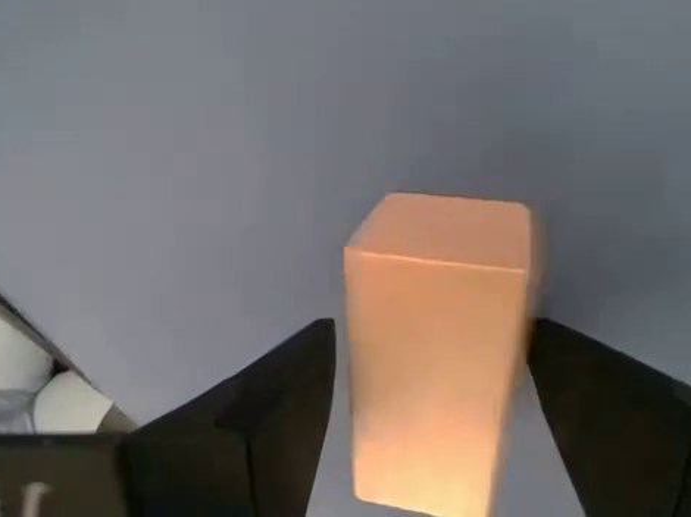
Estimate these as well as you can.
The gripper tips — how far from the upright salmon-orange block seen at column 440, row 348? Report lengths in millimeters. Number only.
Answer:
21
